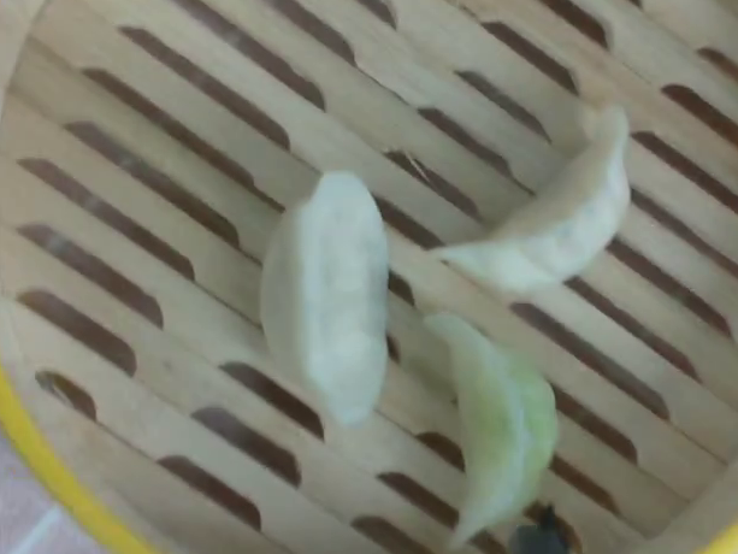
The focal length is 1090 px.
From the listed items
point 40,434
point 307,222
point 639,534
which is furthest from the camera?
point 639,534

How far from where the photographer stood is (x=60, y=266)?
0.28m

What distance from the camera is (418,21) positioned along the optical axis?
28.2cm

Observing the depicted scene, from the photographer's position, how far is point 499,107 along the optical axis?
28.1 centimetres

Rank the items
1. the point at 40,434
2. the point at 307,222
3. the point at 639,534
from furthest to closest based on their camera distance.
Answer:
the point at 639,534, the point at 307,222, the point at 40,434

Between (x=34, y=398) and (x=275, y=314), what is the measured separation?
59mm

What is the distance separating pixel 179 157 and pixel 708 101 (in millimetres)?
136

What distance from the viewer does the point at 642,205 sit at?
0.28 meters

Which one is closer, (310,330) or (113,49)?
(310,330)

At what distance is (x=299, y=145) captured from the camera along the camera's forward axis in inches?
10.95

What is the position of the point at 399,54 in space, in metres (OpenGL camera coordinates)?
(0.008, 0.056, -0.281)

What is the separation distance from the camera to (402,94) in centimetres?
28.1

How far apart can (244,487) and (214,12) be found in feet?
0.39

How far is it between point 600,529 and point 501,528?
25 millimetres

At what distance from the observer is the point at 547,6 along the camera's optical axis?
0.28 m

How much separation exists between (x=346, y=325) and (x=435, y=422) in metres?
0.04

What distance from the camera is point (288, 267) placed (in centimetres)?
25.7

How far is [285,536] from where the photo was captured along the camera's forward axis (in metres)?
0.27

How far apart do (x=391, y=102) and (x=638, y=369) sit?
9.3cm

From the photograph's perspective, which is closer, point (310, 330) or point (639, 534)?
point (310, 330)

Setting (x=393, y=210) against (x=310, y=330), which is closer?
(x=310, y=330)

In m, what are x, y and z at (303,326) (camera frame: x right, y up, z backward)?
(-0.015, -0.012, -0.256)

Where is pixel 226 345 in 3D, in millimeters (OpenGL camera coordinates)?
(-36, -17, -276)
